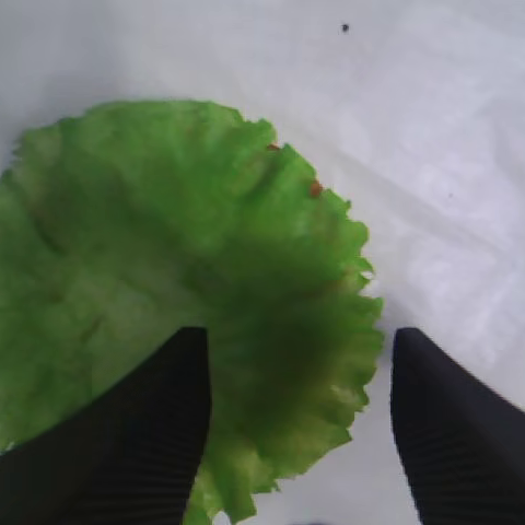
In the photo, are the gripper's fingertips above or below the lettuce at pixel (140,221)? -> Below.
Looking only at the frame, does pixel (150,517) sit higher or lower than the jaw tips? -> Lower.
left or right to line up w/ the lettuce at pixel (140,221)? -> Left.
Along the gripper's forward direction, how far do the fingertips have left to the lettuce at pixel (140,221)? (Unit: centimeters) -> 3.2 centimeters.
